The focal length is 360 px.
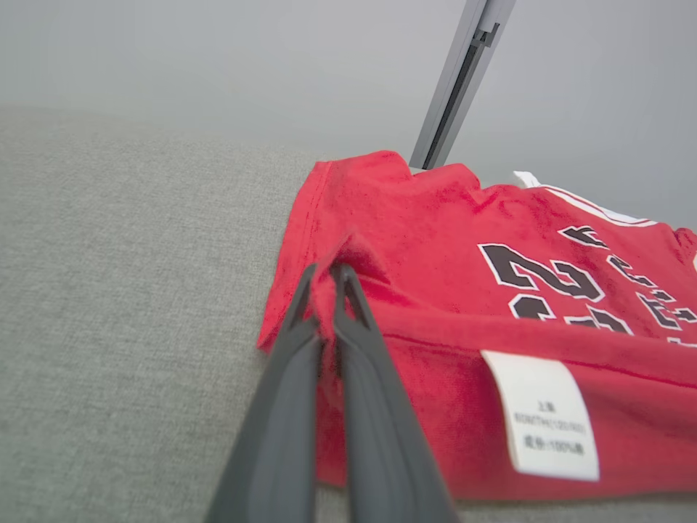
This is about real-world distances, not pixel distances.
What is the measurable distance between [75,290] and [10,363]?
41 millimetres

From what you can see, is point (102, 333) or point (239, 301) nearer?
point (102, 333)

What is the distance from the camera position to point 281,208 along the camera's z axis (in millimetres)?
256

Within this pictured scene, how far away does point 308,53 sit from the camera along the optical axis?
0.564 meters

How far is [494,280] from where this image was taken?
230 mm

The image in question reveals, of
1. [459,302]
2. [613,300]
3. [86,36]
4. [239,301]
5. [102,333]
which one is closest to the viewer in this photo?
[102,333]

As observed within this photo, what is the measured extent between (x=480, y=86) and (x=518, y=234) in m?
0.455

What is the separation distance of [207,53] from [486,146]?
0.530 metres

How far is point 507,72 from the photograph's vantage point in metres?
0.606

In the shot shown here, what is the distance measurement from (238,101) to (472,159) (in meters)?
0.458

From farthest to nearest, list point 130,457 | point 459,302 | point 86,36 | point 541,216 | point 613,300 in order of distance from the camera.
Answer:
point 86,36, point 541,216, point 613,300, point 459,302, point 130,457

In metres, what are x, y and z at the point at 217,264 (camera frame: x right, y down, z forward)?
(-0.073, 0.001, 0.197)

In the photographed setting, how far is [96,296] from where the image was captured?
164mm

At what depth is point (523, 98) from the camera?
634 millimetres

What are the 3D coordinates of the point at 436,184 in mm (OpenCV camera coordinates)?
(72, -63, 292)

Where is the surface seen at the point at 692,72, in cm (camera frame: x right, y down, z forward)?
(59.9, -32.9, 59.5)

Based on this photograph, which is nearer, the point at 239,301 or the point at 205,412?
the point at 205,412

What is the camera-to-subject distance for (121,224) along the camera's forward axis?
208mm

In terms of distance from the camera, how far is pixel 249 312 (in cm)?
17.6

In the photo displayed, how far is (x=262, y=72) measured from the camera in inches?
22.84

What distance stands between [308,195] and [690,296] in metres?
0.300

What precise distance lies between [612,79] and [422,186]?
0.575 meters

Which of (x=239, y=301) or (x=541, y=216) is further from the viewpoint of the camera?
(x=541, y=216)
